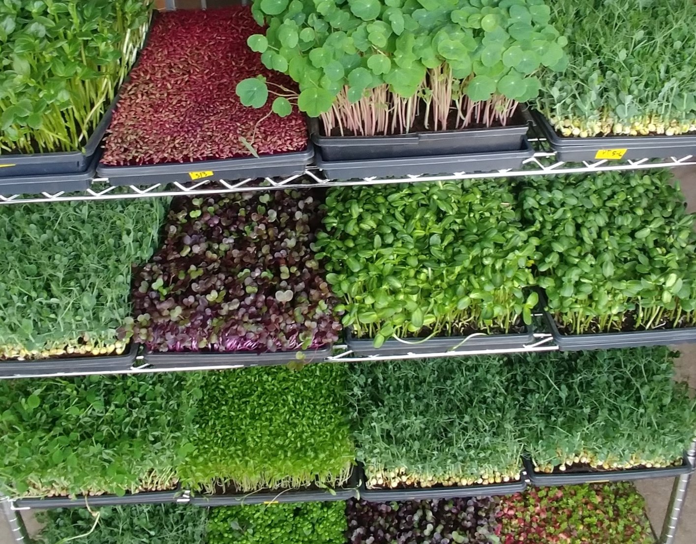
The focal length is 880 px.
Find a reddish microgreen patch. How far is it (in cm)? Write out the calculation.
Location: (197, 95)
Edge pixels: (111, 124), (285, 75)
Span in the image = √((285 − 111)² + (124 − 75)²) = 181 px
Actual span ≈ 25.0 cm
Depth = focal length × actual span / span in the image = 880 × 25.0 / 181 = 121.5 cm
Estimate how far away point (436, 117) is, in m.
1.182
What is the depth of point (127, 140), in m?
1.167
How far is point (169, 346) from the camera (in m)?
1.293
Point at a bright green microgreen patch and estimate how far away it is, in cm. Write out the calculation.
Location: (427, 258)
Edge pixels: (315, 246), (529, 269)
Span in the image = √((529 − 315)² + (269 − 246)²) = 215 px
Actual span ≈ 31.8 cm
Depth = focal length × actual span / span in the image = 880 × 31.8 / 215 = 130.2 cm
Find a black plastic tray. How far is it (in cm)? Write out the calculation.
Location: (209, 169)
Edge pixels: (99, 175), (310, 161)
Span in the image = √((310 − 99)² + (175 − 161)²) = 211 px
Actual span ≈ 27.7 cm
Depth = focal length × actual span / span in the image = 880 × 27.7 / 211 = 115.5 cm
